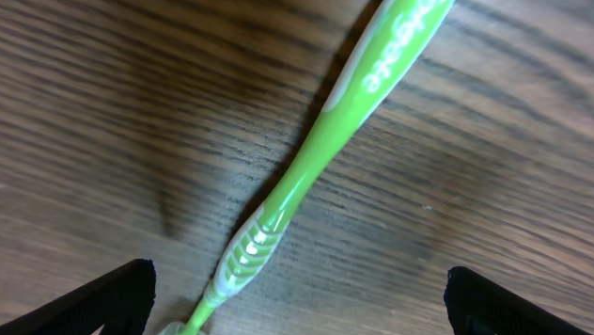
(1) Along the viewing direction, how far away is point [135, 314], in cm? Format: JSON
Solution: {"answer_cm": 8.6}
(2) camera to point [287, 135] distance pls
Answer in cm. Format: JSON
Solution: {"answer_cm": 8.7}
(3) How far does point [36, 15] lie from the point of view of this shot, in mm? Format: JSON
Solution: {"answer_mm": 75}
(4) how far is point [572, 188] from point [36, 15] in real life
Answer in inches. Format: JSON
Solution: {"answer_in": 6.1}
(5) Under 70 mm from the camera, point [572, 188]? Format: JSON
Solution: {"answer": false}
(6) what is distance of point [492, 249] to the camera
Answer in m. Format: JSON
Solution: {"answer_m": 0.103}
